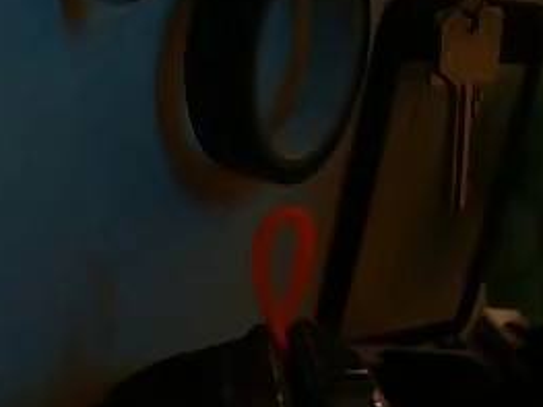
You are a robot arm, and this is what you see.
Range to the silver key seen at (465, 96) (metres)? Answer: 0.225 metres
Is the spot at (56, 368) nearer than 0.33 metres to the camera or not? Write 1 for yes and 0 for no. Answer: 1
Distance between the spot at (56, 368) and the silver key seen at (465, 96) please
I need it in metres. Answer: 0.133 metres
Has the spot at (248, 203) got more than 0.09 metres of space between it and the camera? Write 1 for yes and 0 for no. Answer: 1
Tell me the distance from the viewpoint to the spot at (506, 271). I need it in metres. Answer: 0.281 metres
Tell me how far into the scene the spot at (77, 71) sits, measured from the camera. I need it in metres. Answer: 0.128 metres
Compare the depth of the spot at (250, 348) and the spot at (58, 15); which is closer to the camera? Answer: the spot at (250, 348)
